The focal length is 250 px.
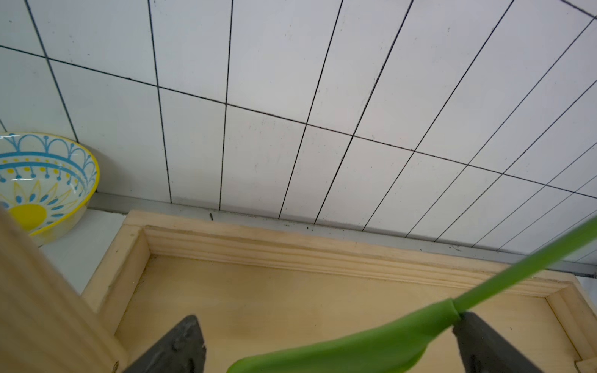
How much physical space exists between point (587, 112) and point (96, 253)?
1.627 feet

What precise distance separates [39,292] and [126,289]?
0.12 metres

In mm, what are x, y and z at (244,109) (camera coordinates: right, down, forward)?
(-48, -66, 238)

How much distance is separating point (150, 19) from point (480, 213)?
426mm

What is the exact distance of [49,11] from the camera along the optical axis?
194 mm

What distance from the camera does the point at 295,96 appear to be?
22.8 cm

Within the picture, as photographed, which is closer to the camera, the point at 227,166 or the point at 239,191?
the point at 227,166

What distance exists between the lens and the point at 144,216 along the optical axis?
0.23m

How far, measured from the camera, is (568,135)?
0.25m

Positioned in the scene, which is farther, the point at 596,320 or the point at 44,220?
the point at 596,320

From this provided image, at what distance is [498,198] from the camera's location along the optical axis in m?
0.32

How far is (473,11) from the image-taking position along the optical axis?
18.1 cm

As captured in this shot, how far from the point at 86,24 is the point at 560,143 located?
0.46 metres

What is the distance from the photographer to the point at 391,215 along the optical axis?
0.33 m

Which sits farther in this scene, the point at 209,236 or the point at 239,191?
the point at 239,191

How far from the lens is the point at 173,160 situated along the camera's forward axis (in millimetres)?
277

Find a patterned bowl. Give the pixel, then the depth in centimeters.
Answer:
[29, 182], 25.9 centimeters

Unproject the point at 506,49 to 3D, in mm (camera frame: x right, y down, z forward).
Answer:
(177, -110, 198)
